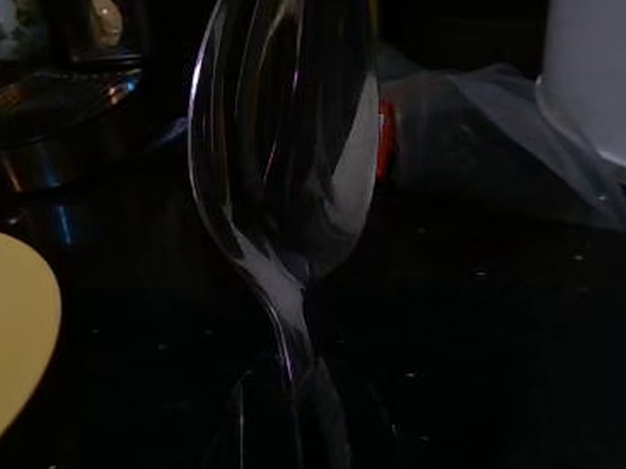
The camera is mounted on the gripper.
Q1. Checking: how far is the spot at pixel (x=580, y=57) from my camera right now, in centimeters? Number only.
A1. 34.2

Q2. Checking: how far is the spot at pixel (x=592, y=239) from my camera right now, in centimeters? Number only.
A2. 30.3

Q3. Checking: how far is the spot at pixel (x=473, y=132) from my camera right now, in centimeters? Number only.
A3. 31.1

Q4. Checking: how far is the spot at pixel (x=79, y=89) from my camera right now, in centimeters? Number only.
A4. 44.2

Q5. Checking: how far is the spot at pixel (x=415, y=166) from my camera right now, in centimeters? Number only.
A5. 33.7

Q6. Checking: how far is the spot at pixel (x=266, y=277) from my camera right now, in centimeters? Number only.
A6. 11.7

